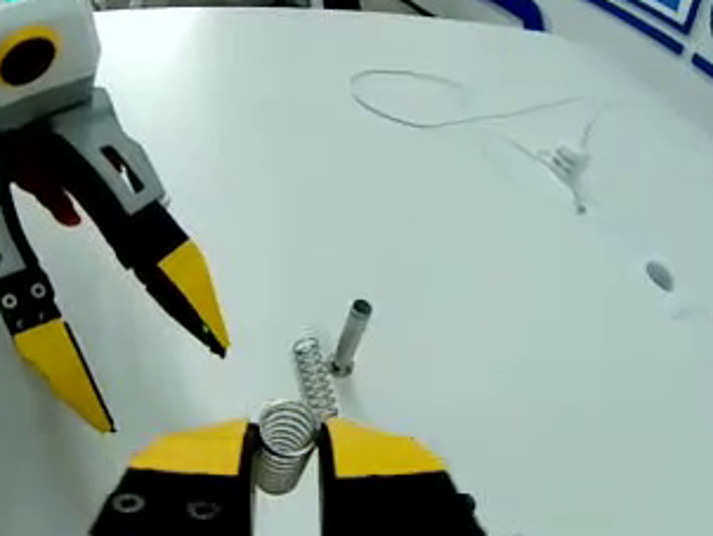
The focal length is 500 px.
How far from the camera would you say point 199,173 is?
40.4cm

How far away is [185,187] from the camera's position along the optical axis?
0.39 meters

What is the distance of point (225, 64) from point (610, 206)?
1.624 ft

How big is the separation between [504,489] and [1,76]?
31.8 cm

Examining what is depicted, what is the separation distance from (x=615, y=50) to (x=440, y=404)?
2497mm

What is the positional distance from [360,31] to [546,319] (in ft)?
1.92

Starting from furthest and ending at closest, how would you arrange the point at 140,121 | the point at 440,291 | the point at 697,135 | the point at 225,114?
the point at 697,135, the point at 225,114, the point at 140,121, the point at 440,291

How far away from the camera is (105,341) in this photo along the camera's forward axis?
0.27 m

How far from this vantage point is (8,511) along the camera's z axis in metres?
0.18

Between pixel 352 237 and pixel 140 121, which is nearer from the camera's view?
pixel 352 237

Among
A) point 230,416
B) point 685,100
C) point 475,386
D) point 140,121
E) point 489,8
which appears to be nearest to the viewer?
point 230,416

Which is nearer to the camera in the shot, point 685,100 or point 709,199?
point 709,199

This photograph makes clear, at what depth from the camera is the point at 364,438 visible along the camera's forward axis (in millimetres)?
107

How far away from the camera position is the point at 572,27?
231.9 centimetres

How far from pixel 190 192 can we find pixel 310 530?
0.28 meters

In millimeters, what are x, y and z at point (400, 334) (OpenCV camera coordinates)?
(30, 45, 333)

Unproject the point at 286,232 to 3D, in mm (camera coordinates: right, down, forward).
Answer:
(-53, -27, 377)

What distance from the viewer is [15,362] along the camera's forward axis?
0.24 meters

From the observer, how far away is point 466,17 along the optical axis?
310.9cm

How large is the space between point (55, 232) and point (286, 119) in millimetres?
269

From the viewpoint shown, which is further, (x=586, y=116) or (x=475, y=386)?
(x=586, y=116)

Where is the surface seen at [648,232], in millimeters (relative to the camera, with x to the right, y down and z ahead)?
(332, -26, 496)

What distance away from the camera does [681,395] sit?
0.34 m
